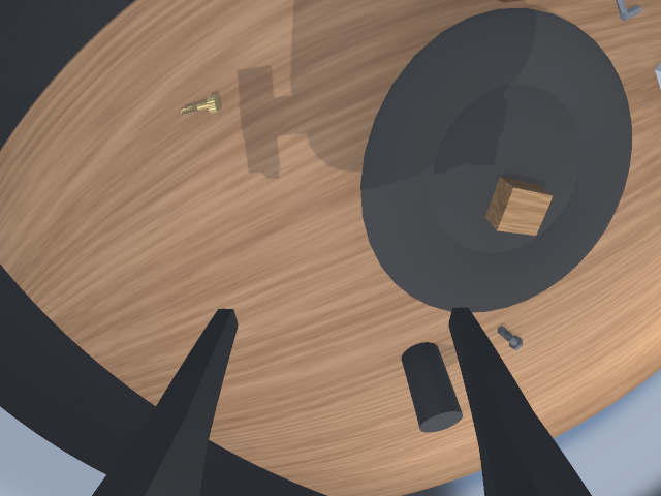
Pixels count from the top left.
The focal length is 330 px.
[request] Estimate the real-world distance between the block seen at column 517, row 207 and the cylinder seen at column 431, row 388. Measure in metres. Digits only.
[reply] 0.15
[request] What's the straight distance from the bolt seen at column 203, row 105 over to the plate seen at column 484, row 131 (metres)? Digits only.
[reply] 0.15
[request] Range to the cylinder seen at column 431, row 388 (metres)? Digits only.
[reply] 0.23
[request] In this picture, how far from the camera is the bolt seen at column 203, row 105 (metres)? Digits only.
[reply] 0.15
